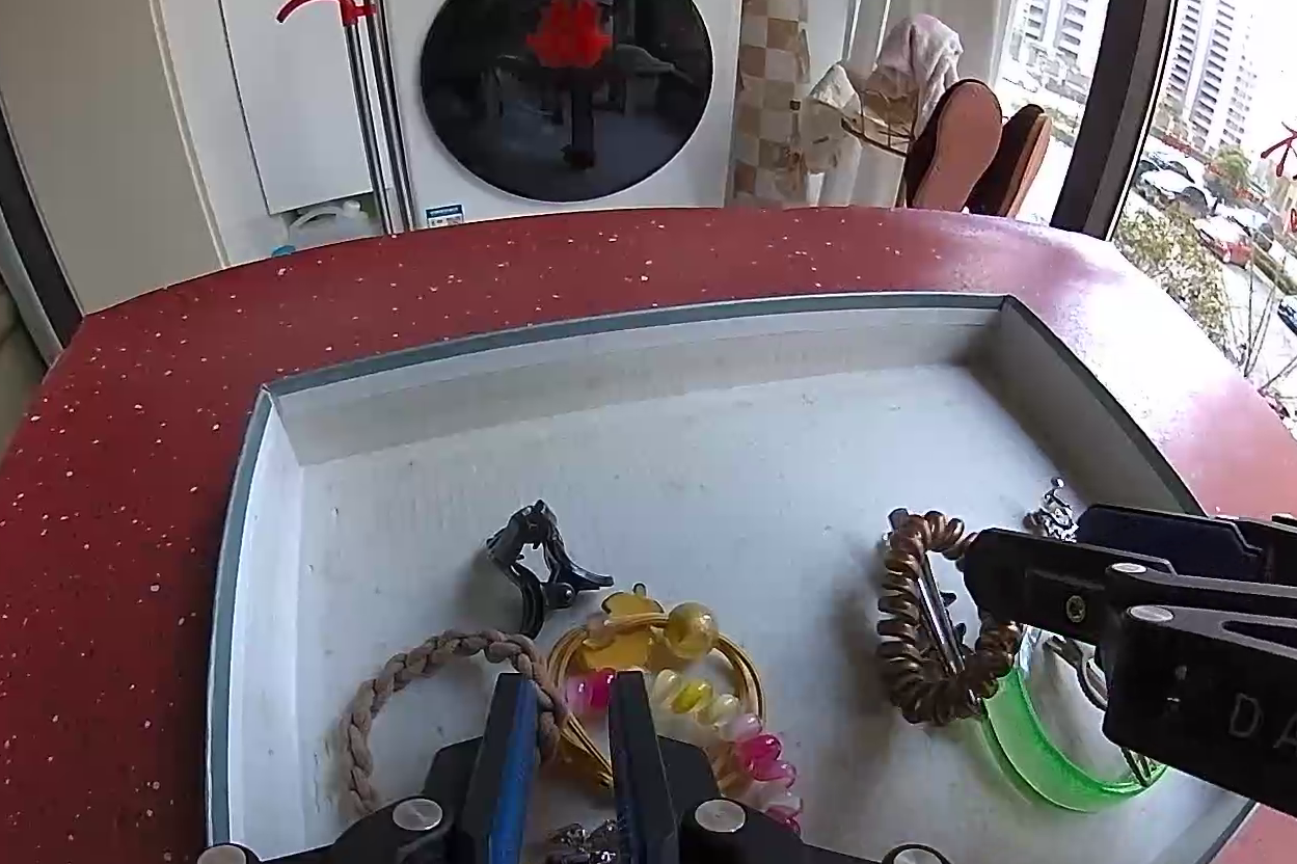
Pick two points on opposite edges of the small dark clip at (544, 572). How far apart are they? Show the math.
Real size: about 2.6 cm
Edges: (508, 519), (568, 606)
Apparent size = sqrt((568 - 508)^2 + (606 - 519)^2) = 106 px
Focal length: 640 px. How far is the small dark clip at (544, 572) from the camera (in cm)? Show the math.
Distance from the camera = focal length * real size / apparent size = 640 * 2.6 / 106 = 15.7 cm
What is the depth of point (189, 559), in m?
0.18
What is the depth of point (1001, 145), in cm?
65.7
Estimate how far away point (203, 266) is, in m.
0.75
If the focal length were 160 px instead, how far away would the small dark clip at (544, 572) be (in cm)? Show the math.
Distance from the camera = focal length * real size / apparent size = 160 * 2.6 / 106 = 3.9 cm
